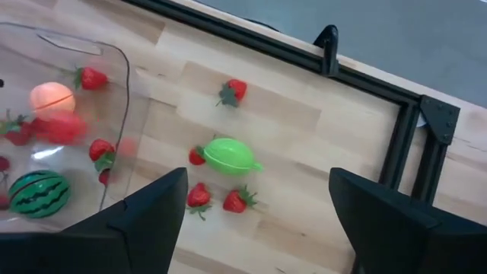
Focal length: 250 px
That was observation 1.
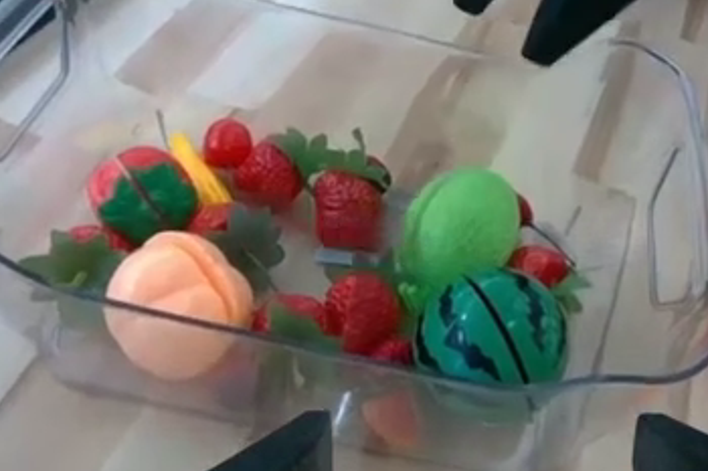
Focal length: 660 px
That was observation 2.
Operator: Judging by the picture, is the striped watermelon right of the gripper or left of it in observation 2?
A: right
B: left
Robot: A
